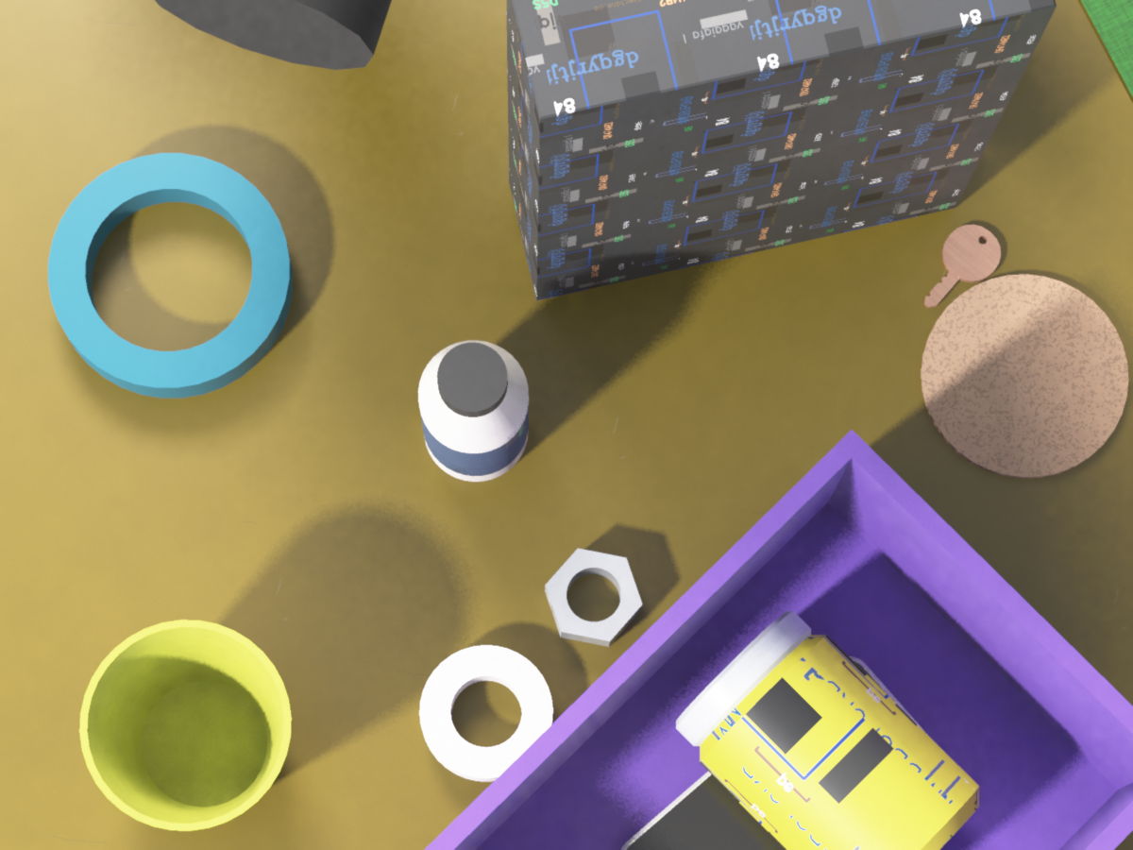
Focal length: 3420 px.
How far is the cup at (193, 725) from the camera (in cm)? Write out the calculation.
Physical size ≈ 8.9 cm
Edges: (80, 725), (290, 725)
Size in the image = 290 - 80 = 210 px
Distance = focal length × physical size / size in the image = 3420 × 8.9 / 210 = 144.9 cm
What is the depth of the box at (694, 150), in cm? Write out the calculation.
Physical size ≈ 20.6 cm
Edges: (509, 150), (984, 150)
Size in the image = 984 - 509 = 475 px
Distance = focal length × physical size / size in the image = 3420 × 20.6 / 475 = 148.3 cm
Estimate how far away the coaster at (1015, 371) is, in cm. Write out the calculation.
Physical size ≈ 9.4 cm
Edges: (932, 330), (1117, 422)
Size in the image = √((1117 - 932)² + (422 - 330)²) = 207 px
Distance = focal length × physical size / size in the image = 3420 × 9.4 / 207 = 155.3 cm
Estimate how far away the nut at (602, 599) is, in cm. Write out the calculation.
Physical size ≈ 4.4 cm
Edges: (545, 588), (641, 607)
Size in the image = √((641 - 545)² + (607 - 588)²) = 98 px
Distance = focal length × physical size / size in the image = 3420 × 4.4 / 98 = 153.6 cm
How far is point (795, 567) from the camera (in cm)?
155.5
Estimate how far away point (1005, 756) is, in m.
1.54
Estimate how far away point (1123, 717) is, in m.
1.43
